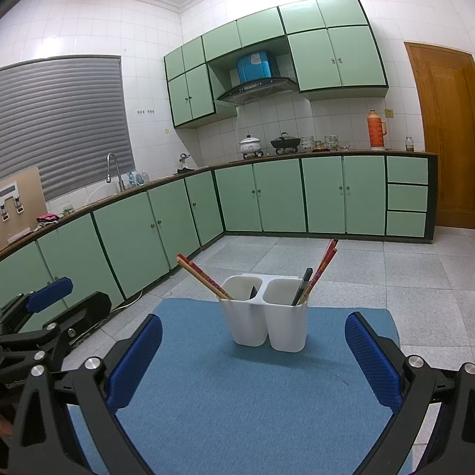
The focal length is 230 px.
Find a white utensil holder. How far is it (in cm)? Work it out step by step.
Position in the image: (268, 314)
Edge pixels: (222, 310), (306, 315)
Apparent size = √((306 - 222)² + (315 - 310)²) = 84 px
True size ≈ 14.0 cm
Depth = focal length · true size / apparent size = 230 · 14.0 / 84 = 38.3 cm
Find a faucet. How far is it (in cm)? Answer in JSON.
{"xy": [108, 180], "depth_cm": 148.3}
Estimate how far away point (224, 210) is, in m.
2.429
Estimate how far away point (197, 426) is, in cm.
26.1
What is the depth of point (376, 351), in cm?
8.0
